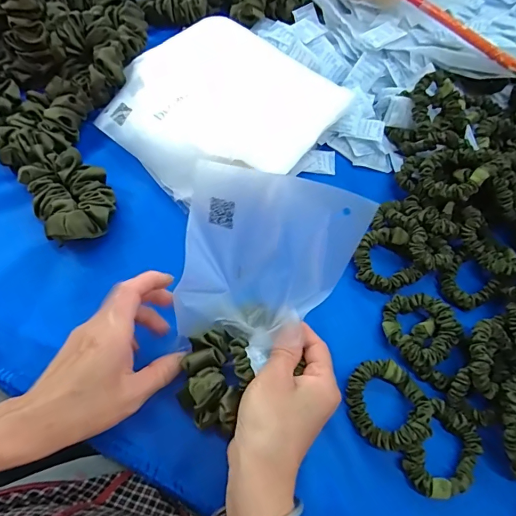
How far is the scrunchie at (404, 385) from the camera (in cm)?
32.9
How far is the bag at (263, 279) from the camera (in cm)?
30.1
